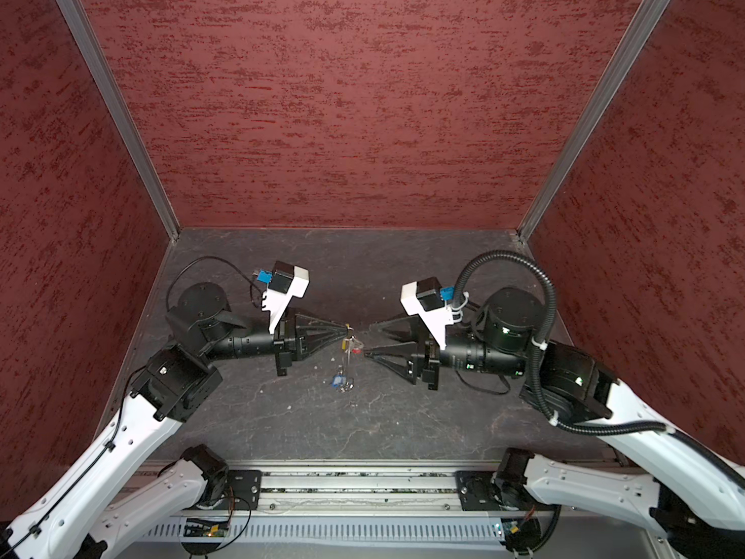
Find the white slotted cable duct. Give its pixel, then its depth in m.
(152, 533), 0.556 m
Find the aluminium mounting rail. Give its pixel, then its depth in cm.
(290, 491), 76.7 cm
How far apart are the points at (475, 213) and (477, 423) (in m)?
0.665
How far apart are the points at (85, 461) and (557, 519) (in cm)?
82.7
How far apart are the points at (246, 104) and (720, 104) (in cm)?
95.3
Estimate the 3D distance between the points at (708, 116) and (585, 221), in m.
0.355
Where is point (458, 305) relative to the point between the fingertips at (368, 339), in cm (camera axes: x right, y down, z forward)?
10.3, -5.9, -8.5
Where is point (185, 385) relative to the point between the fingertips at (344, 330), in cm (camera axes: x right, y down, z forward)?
-19.8, 5.4, -8.3
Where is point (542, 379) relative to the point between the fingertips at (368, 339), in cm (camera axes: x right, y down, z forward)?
19.8, 2.7, -9.9
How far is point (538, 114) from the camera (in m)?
0.958
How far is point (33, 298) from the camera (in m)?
0.686
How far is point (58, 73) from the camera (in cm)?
75.3
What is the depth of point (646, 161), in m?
0.796
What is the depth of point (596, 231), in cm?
94.5
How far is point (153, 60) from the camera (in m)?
0.854
